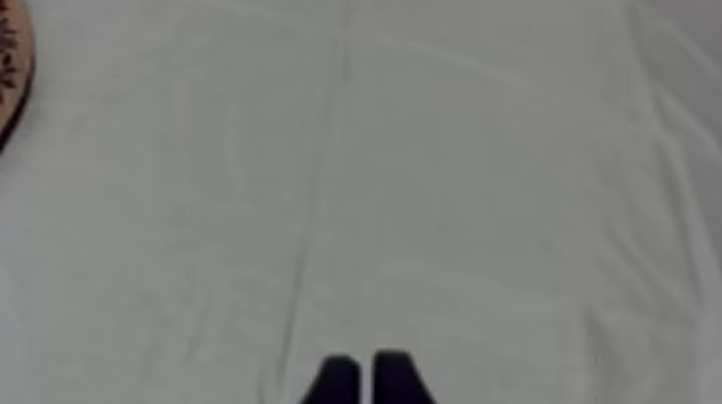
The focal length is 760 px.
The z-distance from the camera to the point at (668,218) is 416 mm.
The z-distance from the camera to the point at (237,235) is 342 mm.
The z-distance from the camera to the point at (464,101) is 452 mm.
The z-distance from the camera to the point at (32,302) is 293 mm.
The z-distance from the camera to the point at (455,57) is 483 mm.
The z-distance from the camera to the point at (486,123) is 441 mm.
